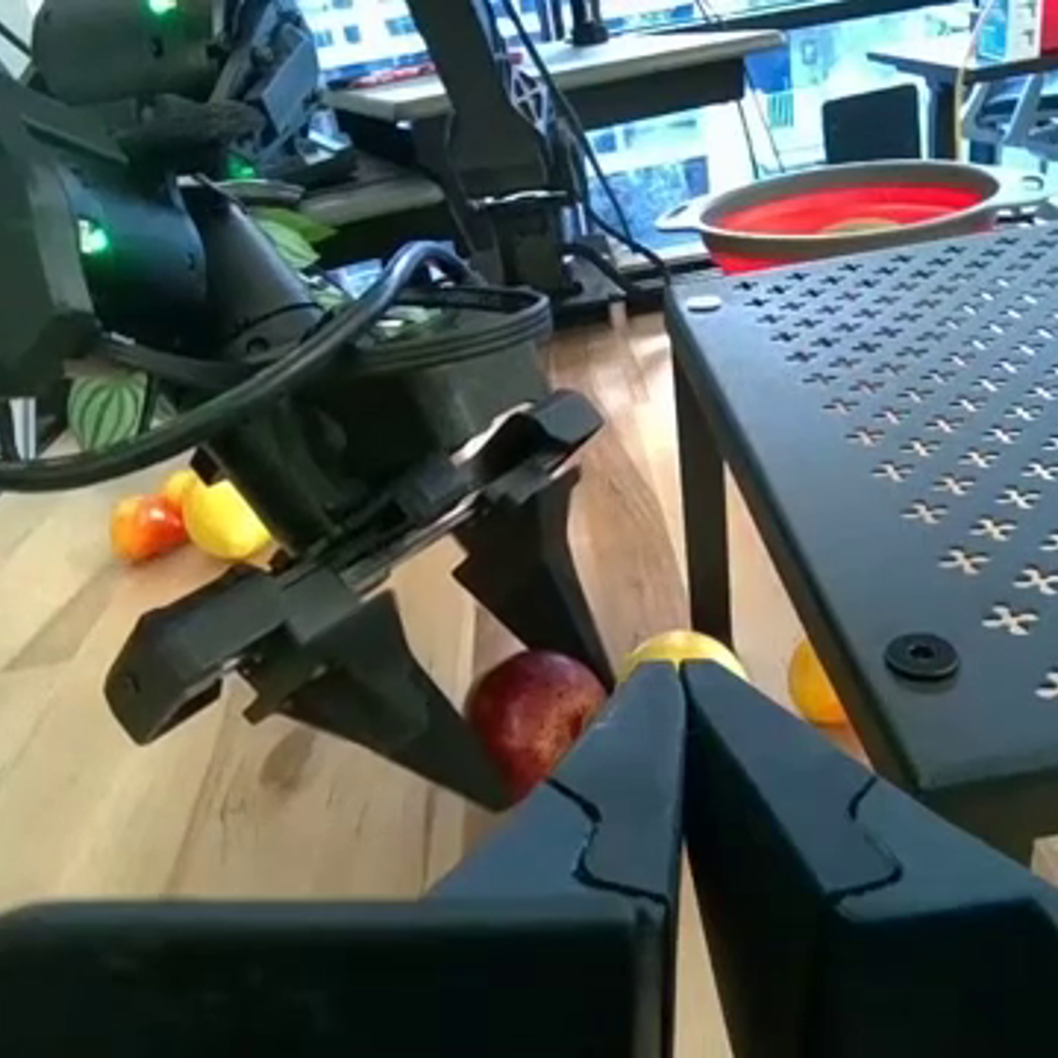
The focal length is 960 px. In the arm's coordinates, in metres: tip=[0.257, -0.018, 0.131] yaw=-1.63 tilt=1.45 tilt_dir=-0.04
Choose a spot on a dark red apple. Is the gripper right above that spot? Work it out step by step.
Dark red apple: pixel (533, 703)
Spot straight below the gripper: (708, 786)
Error right in the image ≈ -0.051 m
Error up in the image ≈ 0.142 m
Image right, in the arm's axes = (cos(yaw), sin(yaw)) = (cos(-1.63), sin(-1.63)) = (-0.059, -0.998)
Image up, in the arm's axes = (-sin(yaw), cos(yaw)) = (0.998, -0.059)
Move = error right × image right + error up × image up = -0.051 × (-0.059, -0.998) + 0.142 × (0.998, -0.059) = (0.145, 0.043) m
New position = tip + move = (0.257, -0.018) + (0.145, 0.043) = (0.402, 0.025) m
Length of the move = √(0.145² + 0.043²) = 0.151 m
Lined up (within 0.02 m)? 0.151 ≥ 0.02, so no
